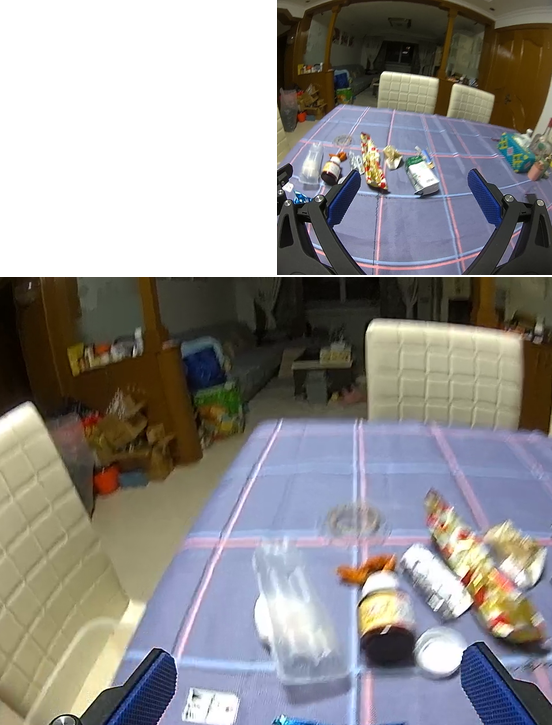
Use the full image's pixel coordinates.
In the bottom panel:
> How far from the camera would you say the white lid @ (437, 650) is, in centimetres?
24.3cm
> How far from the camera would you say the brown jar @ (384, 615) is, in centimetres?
23.9cm
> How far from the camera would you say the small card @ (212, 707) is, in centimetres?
23.4cm
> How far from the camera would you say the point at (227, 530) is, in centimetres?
43.0cm
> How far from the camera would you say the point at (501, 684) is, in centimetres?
7.3cm
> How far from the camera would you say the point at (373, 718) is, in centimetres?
20.9cm
